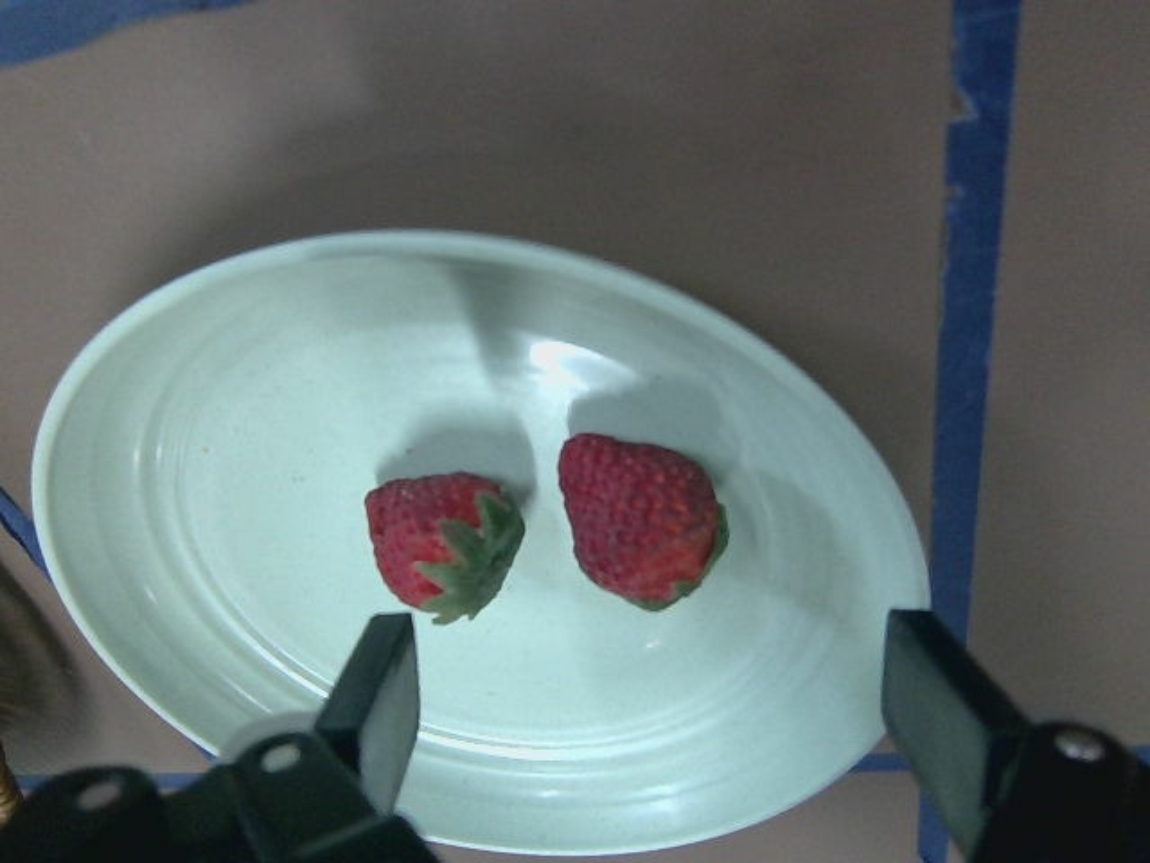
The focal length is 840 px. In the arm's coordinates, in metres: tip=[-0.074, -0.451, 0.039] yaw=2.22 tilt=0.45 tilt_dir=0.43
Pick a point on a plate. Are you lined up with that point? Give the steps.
Plate: at (221, 430)
Going straight down, the gripper lands at: (652, 597)
Gap right in the image ~ -0.093 m
Gap up in the image ~ 0.021 m
Image right, in the arm's axes = (cos(yaw), sin(yaw)) = (cos(2.22), sin(2.22)) = (-0.605, 0.797)
Image up, in the arm's axes = (-sin(yaw), cos(yaw)) = (-0.797, -0.605)
Move = gap right * image right + gap up * image up = -0.093 * (-0.605, 0.797) + 0.021 * (-0.797, -0.605) = (0.040, -0.087) m
New position = tip + move = (-0.074, -0.451) + (0.040, -0.087) = (-0.034, -0.538) m
Distance to move = sqrt(0.040**2 + (-0.087)**2) = 0.096 m
Lined up (within 0.02 m)? 0.096 >= 0.02, so no
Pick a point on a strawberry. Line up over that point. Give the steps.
Strawberry: at (450, 529)
Going straight down, the gripper lands at: (652, 597)
Gap right in the image ~ -0.041 m
Gap up in the image ~ 0.010 m
Image right, in the arm's axes = (cos(yaw), sin(yaw)) = (cos(2.22), sin(2.22)) = (-0.605, 0.797)
Image up, in the arm's axes = (-sin(yaw), cos(yaw)) = (-0.797, -0.605)
Move = gap right * image right + gap up * image up = -0.041 * (-0.605, 0.797) + 0.010 * (-0.797, -0.605) = (0.017, -0.039) m
New position = tip + move = (-0.074, -0.451) + (0.017, -0.039) = (-0.057, -0.490) m
Distance to move = sqrt(0.017**2 + (-0.039)**2) = 0.043 m
Lined up before the move (within 0.02 m)? 0.043 >= 0.02, so no
